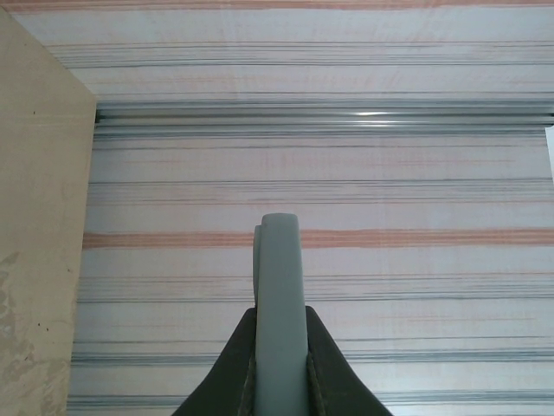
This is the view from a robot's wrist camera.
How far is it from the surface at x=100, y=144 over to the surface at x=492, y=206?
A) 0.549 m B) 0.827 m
B) 0.827 m

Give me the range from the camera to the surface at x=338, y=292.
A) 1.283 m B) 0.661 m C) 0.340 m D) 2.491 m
B) 0.661 m

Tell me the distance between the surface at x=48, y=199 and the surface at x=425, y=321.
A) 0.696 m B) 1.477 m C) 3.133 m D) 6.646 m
A) 0.696 m

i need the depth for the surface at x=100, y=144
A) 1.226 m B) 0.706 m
B) 0.706 m

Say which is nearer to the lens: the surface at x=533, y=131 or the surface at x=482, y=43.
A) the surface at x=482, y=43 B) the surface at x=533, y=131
A) the surface at x=482, y=43

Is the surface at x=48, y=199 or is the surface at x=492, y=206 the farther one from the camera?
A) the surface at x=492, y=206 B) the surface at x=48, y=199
A) the surface at x=492, y=206

